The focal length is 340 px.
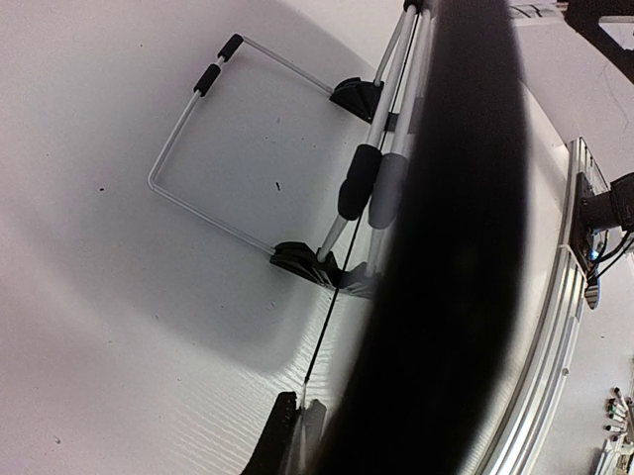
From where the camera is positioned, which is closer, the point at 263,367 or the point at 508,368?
the point at 263,367

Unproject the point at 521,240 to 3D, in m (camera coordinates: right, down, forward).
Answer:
(0.268, 0.012, 0.367)

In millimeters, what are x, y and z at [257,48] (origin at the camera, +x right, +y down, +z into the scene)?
(-46, -162, 268)

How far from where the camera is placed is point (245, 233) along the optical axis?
0.743 feet

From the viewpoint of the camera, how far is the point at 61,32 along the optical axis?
19.8 centimetres

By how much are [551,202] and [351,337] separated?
0.416m

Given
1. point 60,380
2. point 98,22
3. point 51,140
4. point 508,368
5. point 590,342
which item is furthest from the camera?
point 590,342

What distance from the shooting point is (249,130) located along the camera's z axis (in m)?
0.246

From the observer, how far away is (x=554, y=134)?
0.512 meters

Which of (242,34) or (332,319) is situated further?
(242,34)

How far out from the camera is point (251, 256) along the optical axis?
0.736ft

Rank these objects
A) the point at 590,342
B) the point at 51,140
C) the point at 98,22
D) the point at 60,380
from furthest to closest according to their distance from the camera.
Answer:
the point at 590,342 → the point at 98,22 → the point at 51,140 → the point at 60,380

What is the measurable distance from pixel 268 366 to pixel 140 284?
0.325 ft

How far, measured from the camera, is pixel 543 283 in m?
0.371

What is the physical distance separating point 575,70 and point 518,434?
1.972 feet

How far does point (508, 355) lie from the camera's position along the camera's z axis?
313 mm

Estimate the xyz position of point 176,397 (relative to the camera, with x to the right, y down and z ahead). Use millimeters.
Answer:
(-82, 104, 183)

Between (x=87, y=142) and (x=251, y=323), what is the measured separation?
169 mm

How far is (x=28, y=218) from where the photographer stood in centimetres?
16.6

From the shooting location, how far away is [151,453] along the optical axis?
0.542 feet

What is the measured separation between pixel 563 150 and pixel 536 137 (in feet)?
0.398

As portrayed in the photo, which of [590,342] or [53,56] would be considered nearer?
[53,56]

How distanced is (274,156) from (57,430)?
0.808 feet
